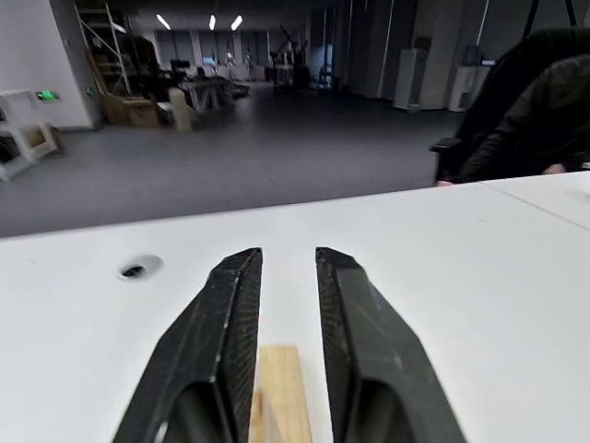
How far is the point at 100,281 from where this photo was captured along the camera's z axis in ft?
1.185

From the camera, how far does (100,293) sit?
34.3 cm

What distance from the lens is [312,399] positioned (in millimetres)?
231

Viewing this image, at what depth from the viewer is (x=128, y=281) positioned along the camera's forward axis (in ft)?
1.184

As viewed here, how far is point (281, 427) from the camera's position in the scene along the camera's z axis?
0.197m

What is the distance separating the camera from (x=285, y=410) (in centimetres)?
20.8

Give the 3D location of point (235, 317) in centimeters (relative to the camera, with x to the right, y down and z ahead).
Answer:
(-1.3, 1.7, 6.3)

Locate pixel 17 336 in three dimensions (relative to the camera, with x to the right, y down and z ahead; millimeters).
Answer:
(-285, 100, 287)

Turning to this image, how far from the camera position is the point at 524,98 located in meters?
0.991

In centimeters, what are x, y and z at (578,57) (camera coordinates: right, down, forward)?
(93.0, -59.0, 87.8)

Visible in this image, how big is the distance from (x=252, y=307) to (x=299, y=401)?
173 millimetres

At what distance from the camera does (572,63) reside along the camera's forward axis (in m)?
0.876

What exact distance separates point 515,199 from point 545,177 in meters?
0.194

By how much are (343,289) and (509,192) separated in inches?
27.14

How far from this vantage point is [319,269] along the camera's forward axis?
0.293 ft
